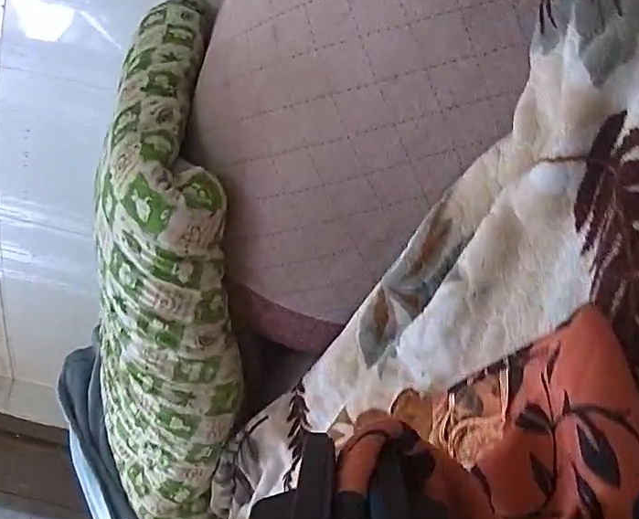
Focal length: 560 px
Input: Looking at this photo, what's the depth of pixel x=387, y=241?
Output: 459 millimetres.
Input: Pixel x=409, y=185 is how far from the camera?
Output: 420 millimetres.
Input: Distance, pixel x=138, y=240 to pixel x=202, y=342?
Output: 119 millimetres.
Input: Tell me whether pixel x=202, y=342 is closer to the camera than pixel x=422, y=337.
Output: No.
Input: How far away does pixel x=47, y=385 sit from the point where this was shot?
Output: 1295 millimetres.
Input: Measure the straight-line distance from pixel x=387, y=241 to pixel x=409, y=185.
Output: 58 millimetres.
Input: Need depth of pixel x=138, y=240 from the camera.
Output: 438 millimetres.
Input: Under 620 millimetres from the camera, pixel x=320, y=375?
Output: Yes.
